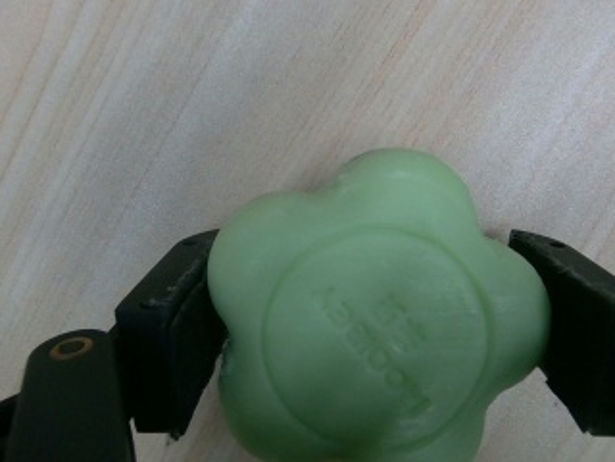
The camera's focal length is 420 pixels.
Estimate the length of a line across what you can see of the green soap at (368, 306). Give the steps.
Real span ≈ 5.5 cm
Edge pixels: (216, 306), (548, 306)
Span in pixels = 548 - 216 = 332 px
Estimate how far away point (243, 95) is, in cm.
10.2
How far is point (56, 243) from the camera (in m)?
0.11
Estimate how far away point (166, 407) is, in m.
0.07
